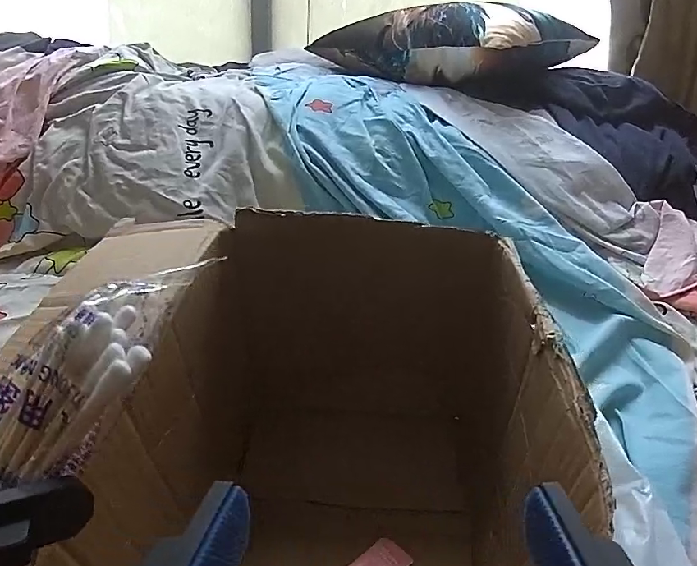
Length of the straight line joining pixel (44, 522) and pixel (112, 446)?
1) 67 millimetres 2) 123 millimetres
1
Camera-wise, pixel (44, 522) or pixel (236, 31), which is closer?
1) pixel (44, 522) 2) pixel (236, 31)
1
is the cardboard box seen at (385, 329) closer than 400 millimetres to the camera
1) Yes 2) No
1
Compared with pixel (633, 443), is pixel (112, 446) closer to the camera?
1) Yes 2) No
1
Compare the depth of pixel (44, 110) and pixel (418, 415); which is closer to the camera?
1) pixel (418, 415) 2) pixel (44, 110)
1
